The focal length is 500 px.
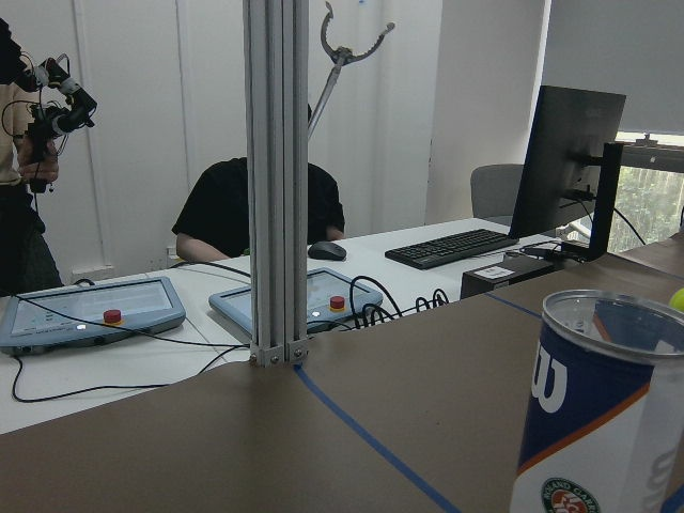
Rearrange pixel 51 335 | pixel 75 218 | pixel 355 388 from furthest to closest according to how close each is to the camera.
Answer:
pixel 75 218 > pixel 51 335 > pixel 355 388

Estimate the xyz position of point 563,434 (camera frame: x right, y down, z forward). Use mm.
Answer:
(111, 88, 248)

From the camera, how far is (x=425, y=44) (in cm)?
230.2

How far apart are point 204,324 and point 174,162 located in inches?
64.96

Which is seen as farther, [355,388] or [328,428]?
[355,388]

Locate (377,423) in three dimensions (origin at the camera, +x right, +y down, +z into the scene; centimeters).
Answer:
(3.6, 16.7, 50.1)

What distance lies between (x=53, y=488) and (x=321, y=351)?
32.1 centimetres

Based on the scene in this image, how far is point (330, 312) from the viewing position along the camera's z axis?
923 mm

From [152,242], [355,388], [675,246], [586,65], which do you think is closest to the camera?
[355,388]

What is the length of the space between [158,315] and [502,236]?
104.4 cm

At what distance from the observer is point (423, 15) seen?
228.4 centimetres

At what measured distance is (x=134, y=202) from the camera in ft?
7.632

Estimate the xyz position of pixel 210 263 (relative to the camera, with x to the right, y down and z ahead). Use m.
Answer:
(-0.324, 0.012, 1.215)

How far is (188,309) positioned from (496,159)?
2169mm

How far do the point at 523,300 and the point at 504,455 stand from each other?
40.5 centimetres

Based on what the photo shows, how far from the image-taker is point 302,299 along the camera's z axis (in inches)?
23.60

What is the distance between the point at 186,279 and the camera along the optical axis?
115.8 centimetres

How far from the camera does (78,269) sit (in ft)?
7.414

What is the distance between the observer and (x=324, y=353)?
0.633m

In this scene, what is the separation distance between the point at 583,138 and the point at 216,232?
106.3 centimetres

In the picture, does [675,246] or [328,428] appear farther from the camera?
[675,246]

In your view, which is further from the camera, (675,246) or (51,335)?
(675,246)

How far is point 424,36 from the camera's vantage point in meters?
2.300
